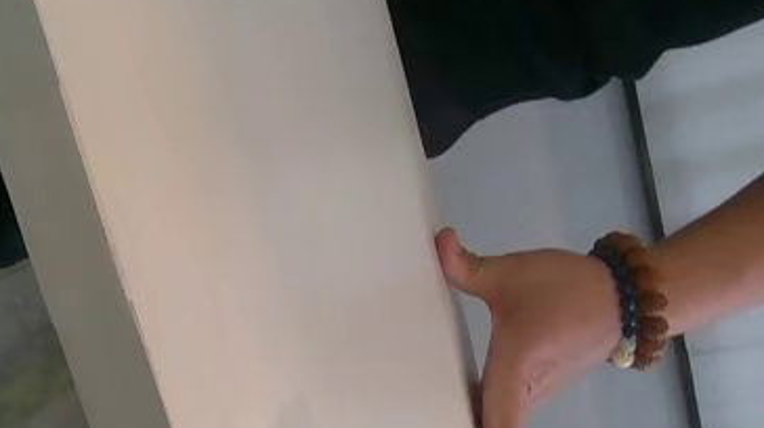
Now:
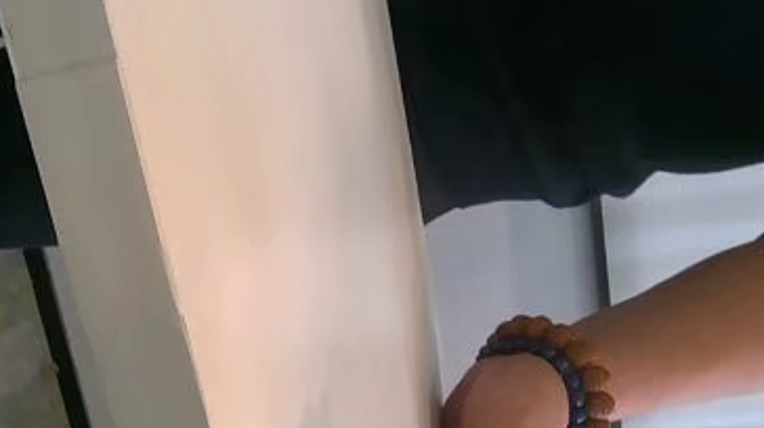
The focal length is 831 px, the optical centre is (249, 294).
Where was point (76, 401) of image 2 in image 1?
out of view
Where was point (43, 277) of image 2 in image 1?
hidden
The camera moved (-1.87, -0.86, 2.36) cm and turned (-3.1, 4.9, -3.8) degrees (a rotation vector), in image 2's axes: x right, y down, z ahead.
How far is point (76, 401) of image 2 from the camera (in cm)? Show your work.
In image 1: out of view, so can't triangulate
Depth by eye ≈ 163.7 cm
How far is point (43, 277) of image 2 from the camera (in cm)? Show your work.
In image 1: hidden, so can't triangulate
Depth by eye ≈ 157.3 cm
